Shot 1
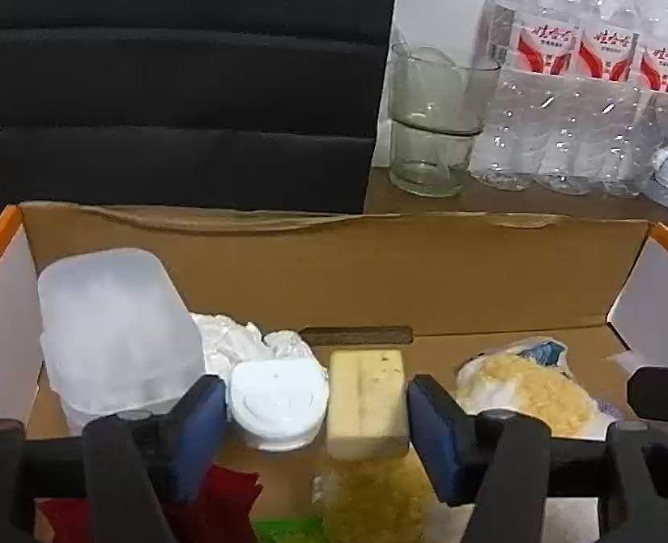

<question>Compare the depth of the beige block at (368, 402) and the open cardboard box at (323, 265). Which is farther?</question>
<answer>The open cardboard box.</answer>
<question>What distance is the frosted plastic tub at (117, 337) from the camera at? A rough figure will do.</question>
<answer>Roughly 17 cm.</answer>
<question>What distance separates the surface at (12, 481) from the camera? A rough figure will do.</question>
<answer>Roughly 8 cm.</answer>
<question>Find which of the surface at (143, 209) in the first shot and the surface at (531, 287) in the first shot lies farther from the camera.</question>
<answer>The surface at (531, 287) in the first shot.</answer>
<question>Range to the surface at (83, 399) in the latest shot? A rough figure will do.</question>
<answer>Roughly 15 cm.</answer>
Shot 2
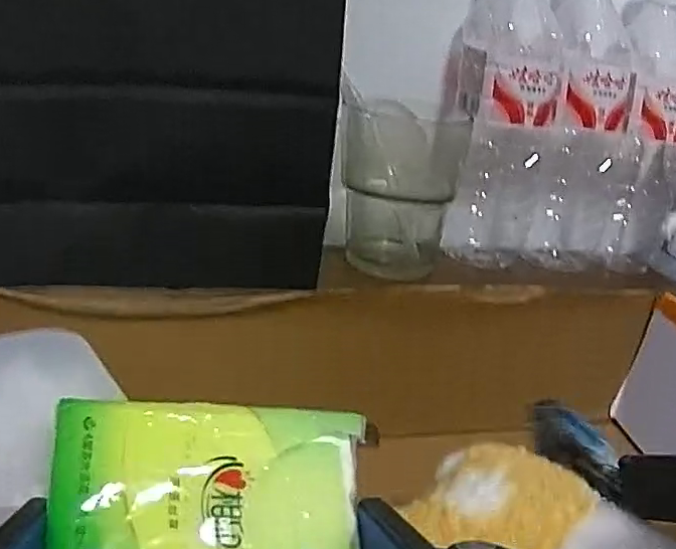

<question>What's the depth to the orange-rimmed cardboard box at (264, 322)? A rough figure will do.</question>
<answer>Roughly 29 cm.</answer>
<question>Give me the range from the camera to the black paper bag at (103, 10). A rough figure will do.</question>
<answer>Roughly 35 cm.</answer>
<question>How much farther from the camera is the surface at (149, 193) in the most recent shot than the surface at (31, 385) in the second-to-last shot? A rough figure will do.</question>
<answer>14 cm.</answer>
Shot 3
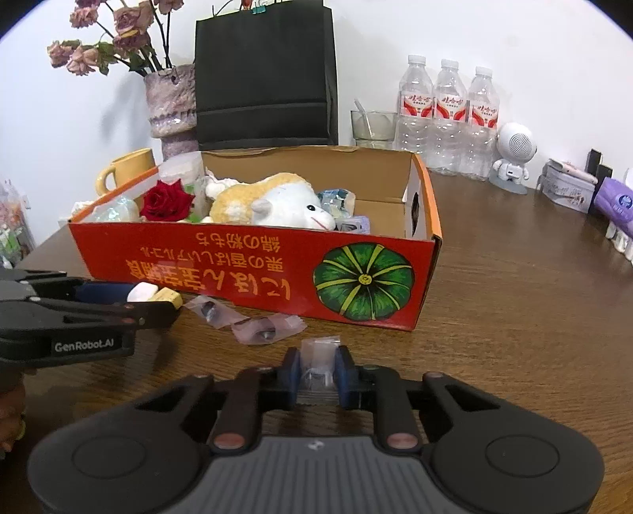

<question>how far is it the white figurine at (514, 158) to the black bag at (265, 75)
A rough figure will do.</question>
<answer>Roughly 47 cm.</answer>
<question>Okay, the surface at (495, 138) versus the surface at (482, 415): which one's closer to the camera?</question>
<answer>The surface at (482, 415).</answer>
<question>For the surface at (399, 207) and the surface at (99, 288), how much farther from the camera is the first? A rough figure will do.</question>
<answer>Roughly 17 cm.</answer>
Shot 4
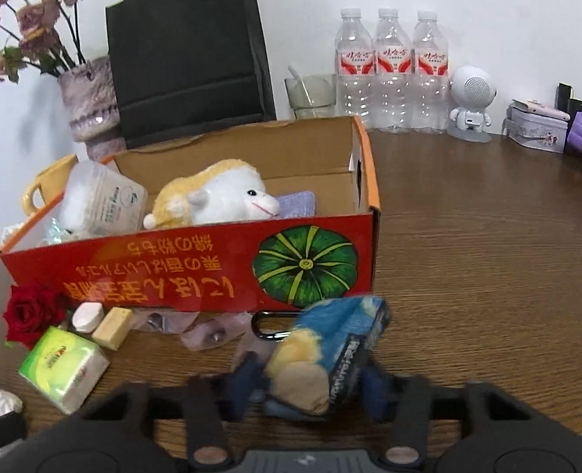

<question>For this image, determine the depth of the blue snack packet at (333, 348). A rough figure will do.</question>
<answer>Roughly 12 cm.</answer>
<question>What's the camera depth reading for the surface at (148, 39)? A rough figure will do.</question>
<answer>Roughly 42 cm.</answer>
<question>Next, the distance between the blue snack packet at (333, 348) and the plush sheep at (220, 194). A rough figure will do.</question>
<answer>Roughly 14 cm.</answer>
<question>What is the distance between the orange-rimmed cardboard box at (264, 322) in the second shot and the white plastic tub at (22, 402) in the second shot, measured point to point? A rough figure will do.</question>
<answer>Roughly 12 cm.</answer>
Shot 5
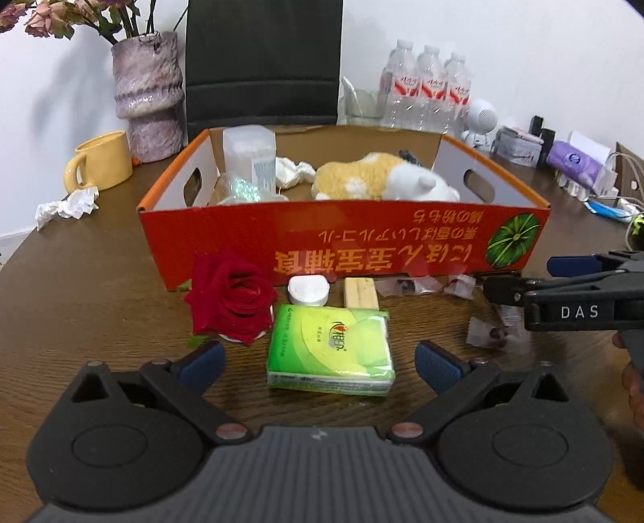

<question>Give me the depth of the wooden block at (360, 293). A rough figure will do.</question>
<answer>Roughly 21 cm.</answer>
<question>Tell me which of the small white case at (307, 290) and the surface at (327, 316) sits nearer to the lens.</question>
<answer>The surface at (327, 316).</answer>
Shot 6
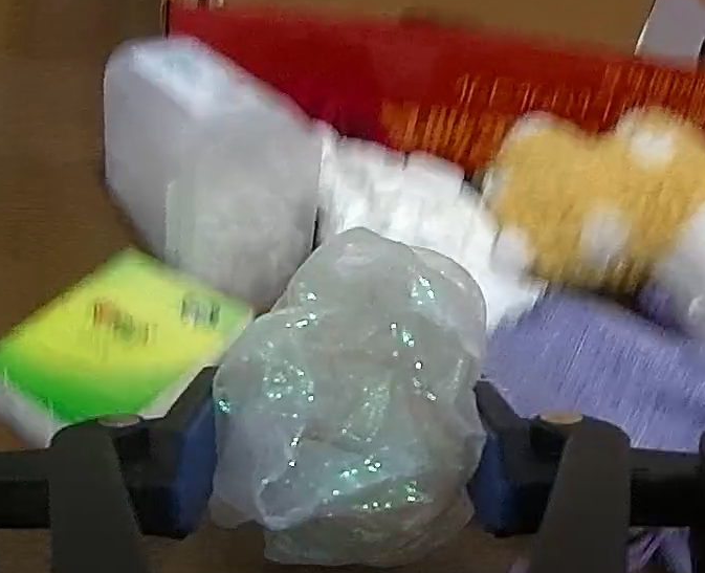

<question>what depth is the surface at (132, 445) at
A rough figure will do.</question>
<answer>Roughly 11 cm.</answer>
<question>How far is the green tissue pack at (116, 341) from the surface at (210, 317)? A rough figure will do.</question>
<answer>Roughly 3 cm.</answer>
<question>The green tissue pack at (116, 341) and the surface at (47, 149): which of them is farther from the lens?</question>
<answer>The surface at (47, 149).</answer>
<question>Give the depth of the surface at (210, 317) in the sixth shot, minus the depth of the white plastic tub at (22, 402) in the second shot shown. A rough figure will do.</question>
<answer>5 cm.</answer>
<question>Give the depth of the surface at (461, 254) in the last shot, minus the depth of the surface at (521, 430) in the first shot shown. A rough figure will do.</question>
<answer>16 cm.</answer>
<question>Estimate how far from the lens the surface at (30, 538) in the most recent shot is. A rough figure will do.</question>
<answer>Roughly 18 cm.</answer>
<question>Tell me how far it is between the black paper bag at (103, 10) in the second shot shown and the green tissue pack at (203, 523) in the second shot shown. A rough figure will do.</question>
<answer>Roughly 29 cm.</answer>
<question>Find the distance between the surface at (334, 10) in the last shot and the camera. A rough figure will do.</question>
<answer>Roughly 51 cm.</answer>
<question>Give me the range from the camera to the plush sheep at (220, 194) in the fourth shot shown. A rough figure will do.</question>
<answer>Roughly 22 cm.</answer>
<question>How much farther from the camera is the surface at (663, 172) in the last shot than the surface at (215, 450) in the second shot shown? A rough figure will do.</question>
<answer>12 cm.</answer>
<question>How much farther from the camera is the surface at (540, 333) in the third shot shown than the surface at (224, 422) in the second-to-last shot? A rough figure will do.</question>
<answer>12 cm.</answer>
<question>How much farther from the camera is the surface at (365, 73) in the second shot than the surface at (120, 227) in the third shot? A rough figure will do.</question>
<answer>33 cm.</answer>
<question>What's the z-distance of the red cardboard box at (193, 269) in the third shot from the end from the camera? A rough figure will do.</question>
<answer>Roughly 19 cm.</answer>
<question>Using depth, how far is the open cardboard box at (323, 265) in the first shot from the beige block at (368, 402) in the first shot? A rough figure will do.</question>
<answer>Roughly 13 cm.</answer>
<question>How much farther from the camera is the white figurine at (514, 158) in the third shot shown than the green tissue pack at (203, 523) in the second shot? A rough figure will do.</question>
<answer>29 cm.</answer>
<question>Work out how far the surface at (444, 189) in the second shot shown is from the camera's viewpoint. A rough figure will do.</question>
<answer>Roughly 50 cm.</answer>
